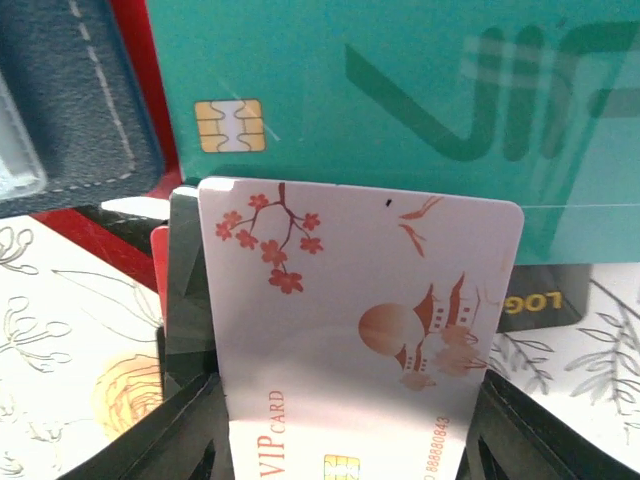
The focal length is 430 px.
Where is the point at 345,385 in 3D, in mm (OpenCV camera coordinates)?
(6, 31, 90)

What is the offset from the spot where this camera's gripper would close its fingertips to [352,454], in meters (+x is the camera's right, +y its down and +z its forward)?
(0.001, 0.016, 0.005)

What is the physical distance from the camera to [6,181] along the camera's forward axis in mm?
65

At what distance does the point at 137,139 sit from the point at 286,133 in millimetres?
23

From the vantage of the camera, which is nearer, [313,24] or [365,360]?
[313,24]

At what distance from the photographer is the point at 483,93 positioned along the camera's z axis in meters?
0.066

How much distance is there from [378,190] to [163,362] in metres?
0.065

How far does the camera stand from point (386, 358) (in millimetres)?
86

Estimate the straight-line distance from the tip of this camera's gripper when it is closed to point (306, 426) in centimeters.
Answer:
1.3

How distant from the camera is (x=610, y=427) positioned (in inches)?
3.84

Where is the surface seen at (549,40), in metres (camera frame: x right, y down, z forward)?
(0.035, -0.030, 0.063)

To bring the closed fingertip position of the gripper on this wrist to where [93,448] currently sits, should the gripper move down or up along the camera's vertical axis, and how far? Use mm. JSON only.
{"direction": "down", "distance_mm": 21}

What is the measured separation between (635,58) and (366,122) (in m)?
0.042

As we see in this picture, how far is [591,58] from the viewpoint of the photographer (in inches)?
2.48

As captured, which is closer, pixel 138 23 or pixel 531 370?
pixel 138 23

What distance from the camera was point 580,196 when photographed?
72 mm

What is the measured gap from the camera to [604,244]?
7.6 centimetres

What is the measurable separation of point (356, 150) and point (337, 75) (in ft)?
0.040

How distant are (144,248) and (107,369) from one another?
3.8cm

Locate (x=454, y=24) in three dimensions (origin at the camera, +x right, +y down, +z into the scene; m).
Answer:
(0.020, -0.032, 0.063)

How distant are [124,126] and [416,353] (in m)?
0.066

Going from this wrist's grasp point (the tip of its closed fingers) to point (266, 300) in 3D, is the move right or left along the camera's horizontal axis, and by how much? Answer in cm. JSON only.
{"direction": "left", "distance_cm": 1.7}

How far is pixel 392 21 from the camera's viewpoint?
6.4cm

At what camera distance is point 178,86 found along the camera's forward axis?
0.070 meters

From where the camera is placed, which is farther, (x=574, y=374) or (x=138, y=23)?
(x=574, y=374)
